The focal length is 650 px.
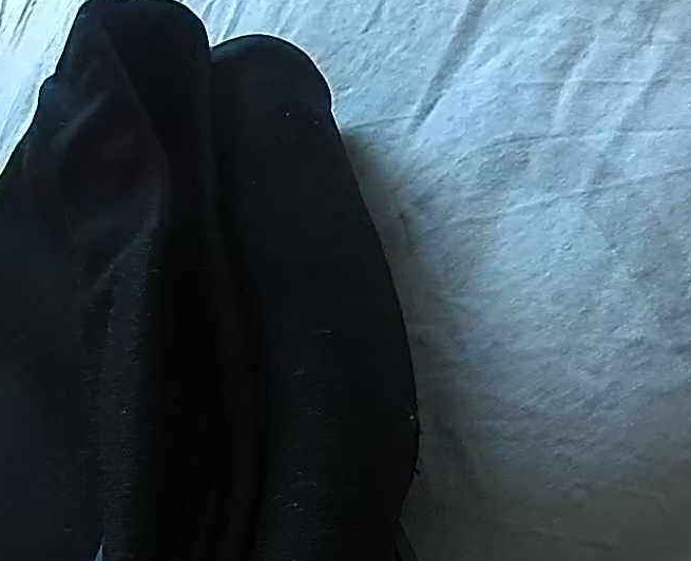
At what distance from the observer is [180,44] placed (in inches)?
6.04

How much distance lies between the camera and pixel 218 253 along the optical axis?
0.128m

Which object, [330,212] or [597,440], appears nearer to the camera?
[597,440]

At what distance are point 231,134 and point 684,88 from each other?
98mm

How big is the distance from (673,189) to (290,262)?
0.244 feet

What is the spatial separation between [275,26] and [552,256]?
145mm

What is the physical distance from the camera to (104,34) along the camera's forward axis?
0.151 metres

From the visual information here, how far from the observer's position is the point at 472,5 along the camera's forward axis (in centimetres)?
15.7

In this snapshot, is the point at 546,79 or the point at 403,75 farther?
the point at 403,75

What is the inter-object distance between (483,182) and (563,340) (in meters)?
0.040

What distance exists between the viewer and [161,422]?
0.352ft

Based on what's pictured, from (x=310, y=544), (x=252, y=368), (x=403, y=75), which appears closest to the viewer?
(x=310, y=544)

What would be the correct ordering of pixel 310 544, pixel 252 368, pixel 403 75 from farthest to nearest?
pixel 403 75 → pixel 252 368 → pixel 310 544

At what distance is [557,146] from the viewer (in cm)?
12.7

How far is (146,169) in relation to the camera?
5.47 inches

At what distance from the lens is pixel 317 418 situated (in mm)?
108

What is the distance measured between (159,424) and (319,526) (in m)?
0.033

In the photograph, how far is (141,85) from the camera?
14.5 cm

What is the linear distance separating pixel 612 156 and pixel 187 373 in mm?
91

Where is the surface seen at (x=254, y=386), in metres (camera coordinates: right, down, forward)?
(-0.016, 0.019, 0.115)

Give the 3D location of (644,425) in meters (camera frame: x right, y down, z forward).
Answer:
(0.052, 0.023, 0.101)

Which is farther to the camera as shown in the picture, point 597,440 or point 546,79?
point 546,79

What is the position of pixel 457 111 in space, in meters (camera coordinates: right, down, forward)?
(0.027, -0.040, 0.148)
